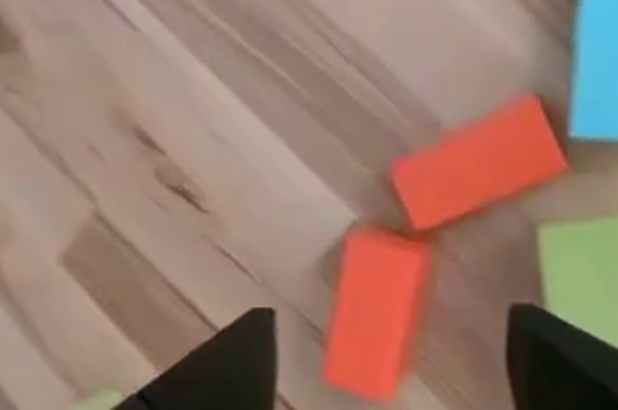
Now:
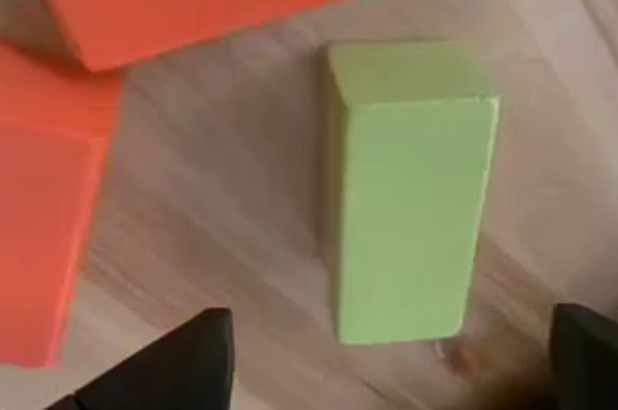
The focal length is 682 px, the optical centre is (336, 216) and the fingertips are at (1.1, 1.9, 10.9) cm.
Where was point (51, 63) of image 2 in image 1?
[401, 235]
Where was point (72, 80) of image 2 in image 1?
[411, 241]
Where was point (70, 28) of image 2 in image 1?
[408, 212]
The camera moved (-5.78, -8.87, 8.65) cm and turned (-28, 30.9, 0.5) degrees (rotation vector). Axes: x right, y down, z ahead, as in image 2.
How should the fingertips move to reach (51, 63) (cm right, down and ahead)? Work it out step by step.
In image 1: (401, 235)
Lens distortion: small
With the camera's turn undone = (401, 235) rotated by (28, -30.9, -0.5) degrees = (-16, -150)
Disparity in y = -150 − 63 = -213 px
Pixels from centre = -150 − 216 = -366 px
Depth = (focal length × move down − pixels from centre × move ahead) / disparity = (682 × (-8.87) − (-366) × 8.65) / (-213) = (-6049.34 − (-3165.9)) / (-213) = -2883.44 / (-213) = 13.5 cm
Right of the camera = (x − centre x) × depth / focal length = (51 − 336) × 13.5 / 682 = -5.6 cm
Down from the camera = (y − centre y) × depth / focal length = (63 − 216) × 13.5 / 682 = -3.0 cm
From the fingertips = (right, down, depth) − fingertips = (-5.6, -3.0, 13.5) − (1.1, 1.9, 10.9) = (-6.7, -4.9, 2.6) cm
Would closing now pinch that exact spot? no
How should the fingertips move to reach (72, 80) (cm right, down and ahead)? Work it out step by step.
In image 1: (411, 241)
Lens distortion: small
With the camera's turn undone = (411, 241) rotated by (28, -30.9, -0.5) degrees = (-2, -140)
Disparity in y = -140 − 80 = -220 px
Pixels from centre = -140 − 216 = -356 px
Depth = (focal length × move down − pixels from centre × move ahead) / disparity = (682 × (-8.87) − (-356) × 8.65) / (-220) = (-6049.34 − (-3079.4)) / (-220) = -2969.94 / (-220) = 13.5 cm
Right of the camera = (x − centre x) × depth / focal length = (72 − 336) × 13.5 / 682 = -5.2 cm
Down from the camera = (y − centre y) × depth / focal length = (80 − 216) × 13.5 / 682 = -2.7 cm
From the fingertips = (right, down, depth) − fingertips = (-5.2, -2.7, 13.5) − (1.1, 1.9, 10.9) = (-6.3, -4.6, 2.6) cm
Would closing now pinch that exact spot? no
